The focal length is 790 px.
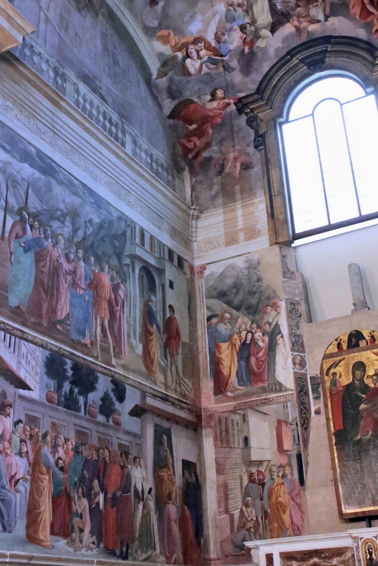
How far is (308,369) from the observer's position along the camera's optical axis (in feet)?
42.0

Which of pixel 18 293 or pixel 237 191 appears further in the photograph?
pixel 237 191

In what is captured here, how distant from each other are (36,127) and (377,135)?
6174 mm

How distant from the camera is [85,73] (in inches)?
498

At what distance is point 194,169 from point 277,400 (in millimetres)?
4922

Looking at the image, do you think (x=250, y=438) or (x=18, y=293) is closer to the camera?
(x=18, y=293)

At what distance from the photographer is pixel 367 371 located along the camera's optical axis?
12239 mm

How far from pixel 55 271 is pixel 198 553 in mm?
5094

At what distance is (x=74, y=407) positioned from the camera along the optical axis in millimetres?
10311

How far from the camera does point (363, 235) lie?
13.2 metres

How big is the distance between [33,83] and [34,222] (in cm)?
211

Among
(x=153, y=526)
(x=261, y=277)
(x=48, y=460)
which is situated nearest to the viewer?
(x=48, y=460)

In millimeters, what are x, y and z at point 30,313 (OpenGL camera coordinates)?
(-2000, -376, -9986)

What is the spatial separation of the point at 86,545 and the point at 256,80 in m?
9.05

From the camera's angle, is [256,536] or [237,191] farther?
[237,191]

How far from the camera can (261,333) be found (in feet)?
43.7

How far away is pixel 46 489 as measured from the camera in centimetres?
954

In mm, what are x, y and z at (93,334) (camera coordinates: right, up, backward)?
(-1352, -716, -11175)

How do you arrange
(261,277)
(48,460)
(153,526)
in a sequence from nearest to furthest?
(48,460) → (153,526) → (261,277)

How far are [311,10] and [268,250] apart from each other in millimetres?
4541

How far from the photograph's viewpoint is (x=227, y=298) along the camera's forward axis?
14.0 m

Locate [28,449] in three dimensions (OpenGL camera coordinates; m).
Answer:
(-1.87, -1.94, -9.39)

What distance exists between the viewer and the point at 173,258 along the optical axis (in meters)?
14.0
